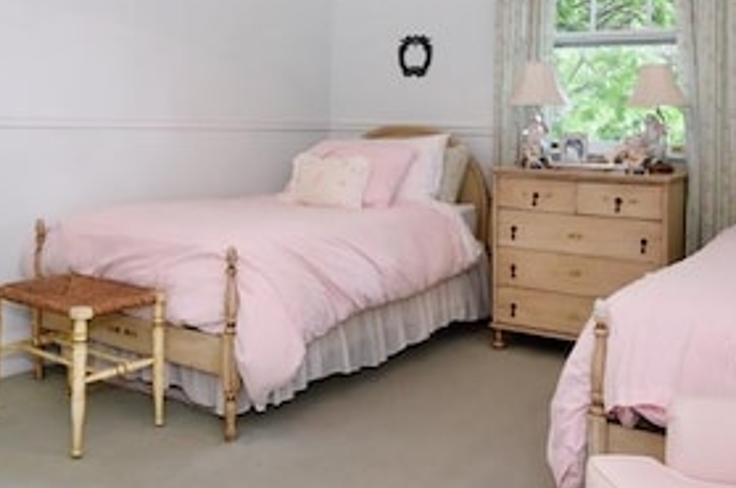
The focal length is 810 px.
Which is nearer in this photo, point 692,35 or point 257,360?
point 257,360

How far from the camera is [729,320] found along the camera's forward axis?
212 centimetres

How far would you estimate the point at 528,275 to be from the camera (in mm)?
4143

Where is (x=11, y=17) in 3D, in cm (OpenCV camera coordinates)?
(-160, -101, 343)

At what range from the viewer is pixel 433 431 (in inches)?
123

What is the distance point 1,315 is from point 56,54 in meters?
1.21

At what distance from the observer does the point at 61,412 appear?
3.19m

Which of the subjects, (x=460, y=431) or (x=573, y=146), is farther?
(x=573, y=146)

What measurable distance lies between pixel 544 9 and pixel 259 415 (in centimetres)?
265

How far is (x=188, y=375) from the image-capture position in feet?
10.5

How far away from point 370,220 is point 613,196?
1.15 metres

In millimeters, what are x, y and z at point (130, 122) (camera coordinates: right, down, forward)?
(-1228, -632, 4074)

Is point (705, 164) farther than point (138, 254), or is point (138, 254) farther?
point (705, 164)

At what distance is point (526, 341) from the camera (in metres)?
4.39

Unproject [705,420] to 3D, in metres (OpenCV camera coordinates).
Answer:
(0.65, 0.33, 1.69)

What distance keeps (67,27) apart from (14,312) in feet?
4.36

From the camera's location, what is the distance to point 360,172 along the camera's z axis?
4.10 meters

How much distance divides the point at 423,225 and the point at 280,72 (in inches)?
65.9

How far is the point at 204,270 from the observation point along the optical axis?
9.82 ft

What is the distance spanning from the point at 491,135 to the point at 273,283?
2.18 m

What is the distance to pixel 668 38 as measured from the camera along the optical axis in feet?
13.7
